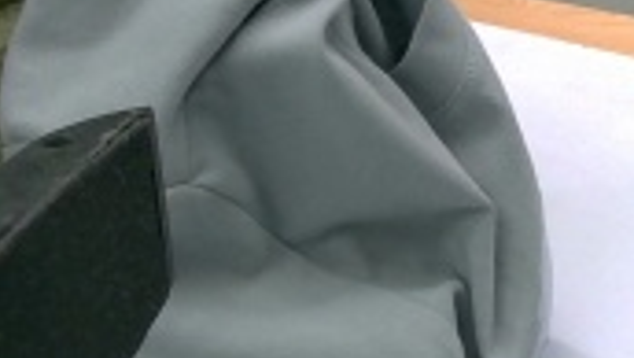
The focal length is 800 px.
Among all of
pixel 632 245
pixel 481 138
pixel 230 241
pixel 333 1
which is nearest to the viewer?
pixel 333 1

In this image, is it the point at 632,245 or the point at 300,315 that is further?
the point at 632,245

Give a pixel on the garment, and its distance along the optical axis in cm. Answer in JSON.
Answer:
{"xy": [293, 138], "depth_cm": 21.6}

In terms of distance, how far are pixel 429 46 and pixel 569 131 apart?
0.192 m

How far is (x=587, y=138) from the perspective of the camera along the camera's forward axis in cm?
39.4

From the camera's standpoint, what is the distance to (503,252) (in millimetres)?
248

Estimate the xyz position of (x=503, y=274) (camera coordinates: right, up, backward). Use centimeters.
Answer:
(5.8, -3.0, -24.8)

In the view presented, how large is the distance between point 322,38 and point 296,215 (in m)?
0.052

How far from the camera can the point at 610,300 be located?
0.986 ft

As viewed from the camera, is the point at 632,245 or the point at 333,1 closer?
the point at 333,1

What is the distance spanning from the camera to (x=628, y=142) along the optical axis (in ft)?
1.255

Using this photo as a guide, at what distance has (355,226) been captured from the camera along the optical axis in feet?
0.765

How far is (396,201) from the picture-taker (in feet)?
0.746

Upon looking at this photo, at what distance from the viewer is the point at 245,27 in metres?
0.207

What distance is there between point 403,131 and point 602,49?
29.8 cm

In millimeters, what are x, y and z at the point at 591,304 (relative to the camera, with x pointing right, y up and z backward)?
(105, -49, -302)

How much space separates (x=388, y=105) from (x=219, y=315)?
0.072 metres

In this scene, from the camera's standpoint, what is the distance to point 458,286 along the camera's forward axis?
238 mm
